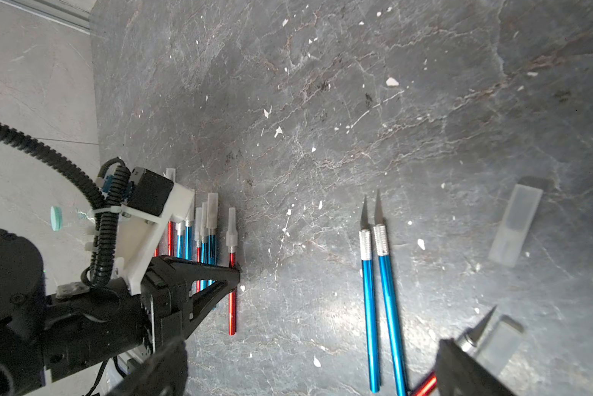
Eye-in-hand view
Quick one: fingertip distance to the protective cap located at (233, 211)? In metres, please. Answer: 0.225
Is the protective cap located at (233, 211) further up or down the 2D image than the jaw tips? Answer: up
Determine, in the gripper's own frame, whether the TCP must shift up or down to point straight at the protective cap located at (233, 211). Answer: down
